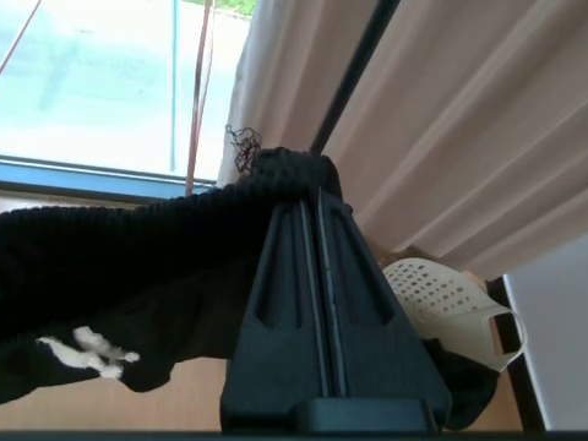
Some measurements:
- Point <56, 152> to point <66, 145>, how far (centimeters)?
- Roughly 3.9 cm.
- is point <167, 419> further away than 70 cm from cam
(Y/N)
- Y.
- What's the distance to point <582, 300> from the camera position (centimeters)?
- Roughly 119.8 cm.
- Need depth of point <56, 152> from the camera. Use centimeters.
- Roughly 124.2 cm.
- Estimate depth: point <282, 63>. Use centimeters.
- Roughly 67.4 cm.
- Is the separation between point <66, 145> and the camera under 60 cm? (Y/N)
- N.
